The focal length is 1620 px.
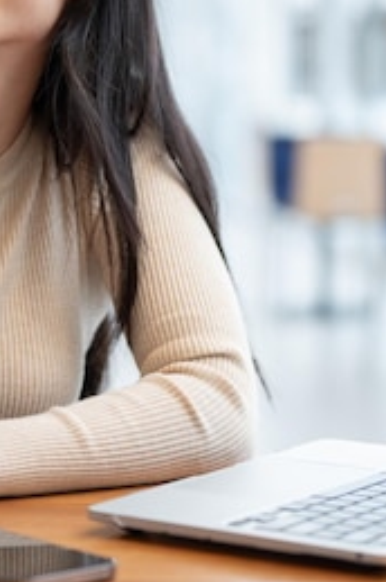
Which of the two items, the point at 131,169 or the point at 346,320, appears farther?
the point at 346,320

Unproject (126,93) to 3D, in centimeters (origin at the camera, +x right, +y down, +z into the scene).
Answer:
(-7, -21, 172)

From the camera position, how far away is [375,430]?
191 inches

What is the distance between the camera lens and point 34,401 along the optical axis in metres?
1.57

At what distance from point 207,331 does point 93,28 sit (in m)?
0.37

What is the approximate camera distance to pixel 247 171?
516 inches

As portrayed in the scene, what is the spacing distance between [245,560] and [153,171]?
0.60 m

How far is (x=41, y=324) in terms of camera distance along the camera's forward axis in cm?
159

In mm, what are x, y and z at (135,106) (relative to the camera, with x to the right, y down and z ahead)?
(-61, -196, 1721)

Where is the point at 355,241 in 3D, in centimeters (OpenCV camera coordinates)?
(90, -28, 903)

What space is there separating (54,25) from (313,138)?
574 cm

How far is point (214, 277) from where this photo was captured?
63.1 inches

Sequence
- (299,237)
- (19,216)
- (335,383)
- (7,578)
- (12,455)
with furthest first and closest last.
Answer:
(299,237) → (335,383) → (19,216) → (12,455) → (7,578)

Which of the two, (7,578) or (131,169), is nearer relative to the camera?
(7,578)

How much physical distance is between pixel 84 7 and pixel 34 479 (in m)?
0.56

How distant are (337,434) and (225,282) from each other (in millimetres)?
3115

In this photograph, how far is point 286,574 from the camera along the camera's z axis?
1.12 meters

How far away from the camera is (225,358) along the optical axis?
59.9 inches

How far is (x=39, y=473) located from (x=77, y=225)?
36 centimetres

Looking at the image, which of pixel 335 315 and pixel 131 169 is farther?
pixel 335 315

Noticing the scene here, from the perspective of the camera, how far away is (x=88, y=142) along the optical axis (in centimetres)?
162

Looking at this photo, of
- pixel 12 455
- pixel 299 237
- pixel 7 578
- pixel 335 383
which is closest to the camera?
pixel 7 578

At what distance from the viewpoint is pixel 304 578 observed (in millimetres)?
1109
